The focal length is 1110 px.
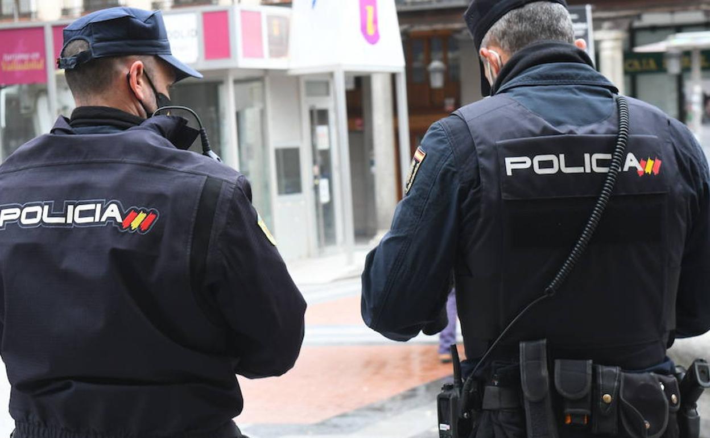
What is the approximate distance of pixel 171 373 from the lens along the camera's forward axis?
2.51 metres

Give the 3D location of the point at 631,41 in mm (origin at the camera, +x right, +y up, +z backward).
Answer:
(6324, 4057, -25312)

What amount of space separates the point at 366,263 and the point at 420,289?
18cm

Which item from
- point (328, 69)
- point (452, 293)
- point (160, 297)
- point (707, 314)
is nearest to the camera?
point (160, 297)

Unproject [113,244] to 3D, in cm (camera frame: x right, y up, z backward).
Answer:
(-54, -6, -248)

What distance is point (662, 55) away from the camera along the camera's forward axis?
24.9 metres

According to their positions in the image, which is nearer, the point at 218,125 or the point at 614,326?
the point at 614,326

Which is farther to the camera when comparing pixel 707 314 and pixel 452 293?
pixel 452 293

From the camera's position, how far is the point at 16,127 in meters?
17.5

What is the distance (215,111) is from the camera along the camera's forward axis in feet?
55.9

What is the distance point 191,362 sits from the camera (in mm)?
2514

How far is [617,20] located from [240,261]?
858 inches

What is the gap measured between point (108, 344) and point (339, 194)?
15604 mm

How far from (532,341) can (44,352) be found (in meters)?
1.15

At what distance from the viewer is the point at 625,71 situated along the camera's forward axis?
83.0 feet

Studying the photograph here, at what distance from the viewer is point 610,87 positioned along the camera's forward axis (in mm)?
2941

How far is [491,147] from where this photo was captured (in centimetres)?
274

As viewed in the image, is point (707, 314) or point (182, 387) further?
point (707, 314)

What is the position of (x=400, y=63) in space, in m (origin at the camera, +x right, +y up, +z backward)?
(0.70, 2.39, -17.06)

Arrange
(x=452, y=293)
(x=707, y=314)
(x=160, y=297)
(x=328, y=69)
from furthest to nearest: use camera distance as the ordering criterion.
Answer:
(x=328, y=69), (x=452, y=293), (x=707, y=314), (x=160, y=297)

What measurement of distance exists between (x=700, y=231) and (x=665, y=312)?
259 mm

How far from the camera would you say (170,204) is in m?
2.50

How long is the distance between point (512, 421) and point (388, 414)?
4826 millimetres
